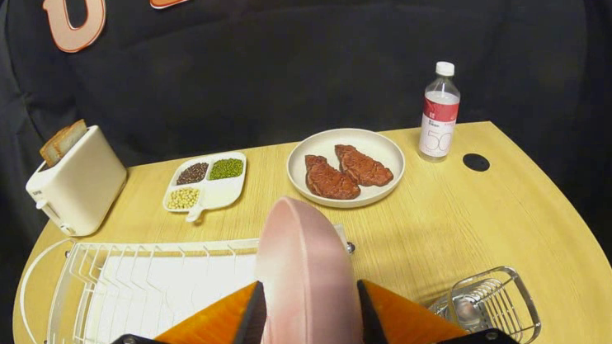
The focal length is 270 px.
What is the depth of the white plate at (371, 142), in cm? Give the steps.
True size ≈ 19.6 cm
Edges: (287, 173), (404, 163)
Size in the image = √((404 − 287)² + (173 − 163)²) = 117 px
Distance = focal length × true size ÷ size in the image = 270 × 19.6 ÷ 117 = 45.2 cm
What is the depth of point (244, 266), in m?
0.308
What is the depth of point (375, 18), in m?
0.429
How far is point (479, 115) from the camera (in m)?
0.573
